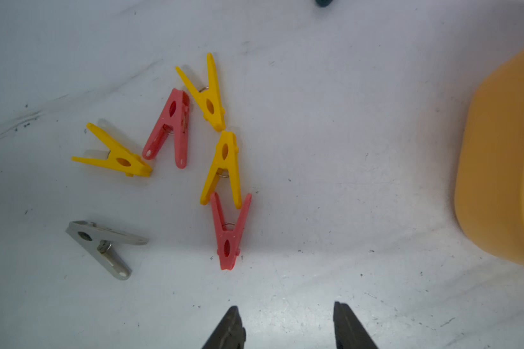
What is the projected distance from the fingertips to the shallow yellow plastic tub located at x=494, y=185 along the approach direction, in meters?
about 0.050 meters
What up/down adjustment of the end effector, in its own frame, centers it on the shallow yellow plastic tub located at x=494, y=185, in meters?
up by 0.035 meters
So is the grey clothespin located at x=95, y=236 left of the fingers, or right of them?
left
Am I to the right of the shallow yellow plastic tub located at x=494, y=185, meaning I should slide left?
no
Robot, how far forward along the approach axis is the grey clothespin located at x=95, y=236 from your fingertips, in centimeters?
about 6.3 centimeters
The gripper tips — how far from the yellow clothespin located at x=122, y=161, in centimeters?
about 15.4 centimeters
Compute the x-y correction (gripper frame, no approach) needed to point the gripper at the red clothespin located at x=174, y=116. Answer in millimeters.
left by 79 millimeters, then up by 63 millimeters
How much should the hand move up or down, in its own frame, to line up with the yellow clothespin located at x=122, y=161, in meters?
up by 0.035 meters
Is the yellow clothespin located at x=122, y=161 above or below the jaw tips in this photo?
above
